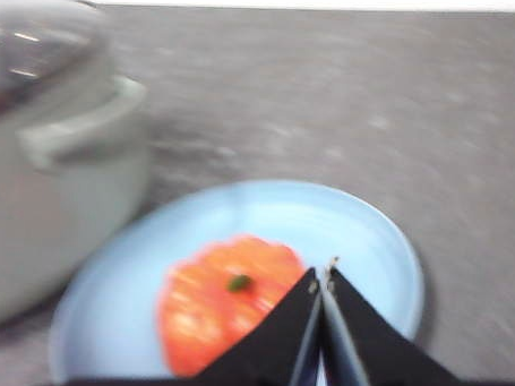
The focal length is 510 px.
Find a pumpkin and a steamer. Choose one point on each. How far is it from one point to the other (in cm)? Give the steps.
Pumpkin: at (217, 302), depth ≈ 24.0 cm
Steamer: at (31, 162), depth ≈ 26.8 cm
Gap across the image ≈ 12.3 cm
Depth gap = 26.8 - 24.0 = 2.8 cm
Total distance = sqrt(gap across the image^2 + depth gap^2) = sqrt(12.3^2 + 2.8^2) = 12.6 cm
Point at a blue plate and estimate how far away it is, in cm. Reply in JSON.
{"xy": [122, 302], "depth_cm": 31.0}
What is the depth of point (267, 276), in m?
0.249
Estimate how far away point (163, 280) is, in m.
0.328
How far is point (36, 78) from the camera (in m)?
0.267
